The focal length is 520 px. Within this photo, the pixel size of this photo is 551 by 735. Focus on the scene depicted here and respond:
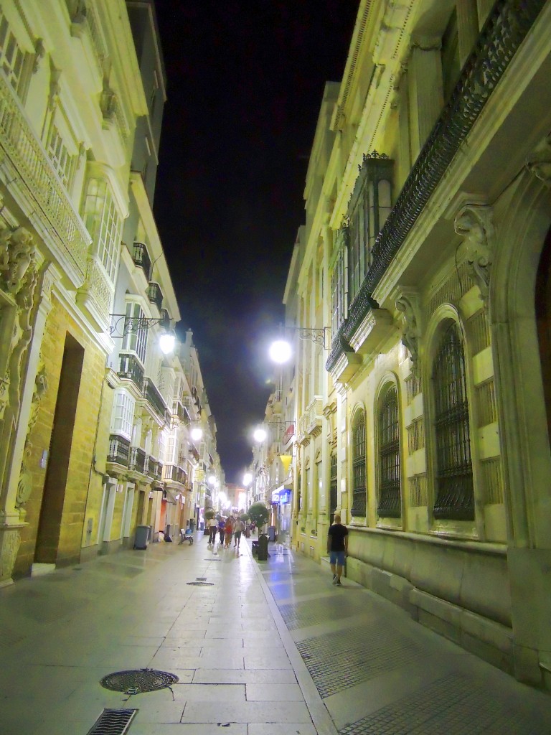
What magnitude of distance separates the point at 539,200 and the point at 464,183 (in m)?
0.91

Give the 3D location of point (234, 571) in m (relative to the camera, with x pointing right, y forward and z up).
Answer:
(-1.20, 15.32, -6.06)

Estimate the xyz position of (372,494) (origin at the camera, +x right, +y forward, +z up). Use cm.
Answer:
(227, 1206, -298)

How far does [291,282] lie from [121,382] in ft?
66.0

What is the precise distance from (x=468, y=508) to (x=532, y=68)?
5070 millimetres

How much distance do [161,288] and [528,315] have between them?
2551cm

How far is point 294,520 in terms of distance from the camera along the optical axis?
27.7 meters

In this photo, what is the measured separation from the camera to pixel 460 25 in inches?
329

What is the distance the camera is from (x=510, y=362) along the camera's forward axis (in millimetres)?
5848

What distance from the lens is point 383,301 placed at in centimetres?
1026

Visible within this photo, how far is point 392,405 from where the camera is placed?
11414 millimetres

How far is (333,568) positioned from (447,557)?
569 centimetres

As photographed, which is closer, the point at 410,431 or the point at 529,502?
the point at 529,502

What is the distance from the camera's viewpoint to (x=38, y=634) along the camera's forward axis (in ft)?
21.1

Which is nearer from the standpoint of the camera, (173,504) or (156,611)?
(156,611)

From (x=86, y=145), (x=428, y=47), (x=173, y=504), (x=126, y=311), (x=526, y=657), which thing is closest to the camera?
(x=526, y=657)

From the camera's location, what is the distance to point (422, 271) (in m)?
8.71

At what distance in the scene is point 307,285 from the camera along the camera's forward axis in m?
27.7

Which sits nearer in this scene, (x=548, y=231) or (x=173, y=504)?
(x=548, y=231)

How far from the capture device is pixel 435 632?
6.99 meters

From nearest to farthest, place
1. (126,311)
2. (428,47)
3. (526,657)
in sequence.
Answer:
(526,657) < (428,47) < (126,311)

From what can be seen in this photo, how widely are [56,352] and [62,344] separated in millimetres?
491

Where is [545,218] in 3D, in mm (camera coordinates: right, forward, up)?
(3041, 5812, 1676)
